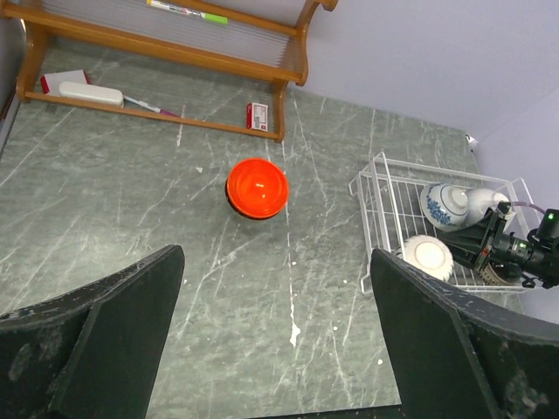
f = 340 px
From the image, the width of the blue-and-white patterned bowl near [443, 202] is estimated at 3.8 in.
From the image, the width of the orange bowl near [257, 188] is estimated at 4.4 in.
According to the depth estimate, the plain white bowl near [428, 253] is 25.8 in from the camera.
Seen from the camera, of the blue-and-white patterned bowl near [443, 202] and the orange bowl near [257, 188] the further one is the blue-and-white patterned bowl.
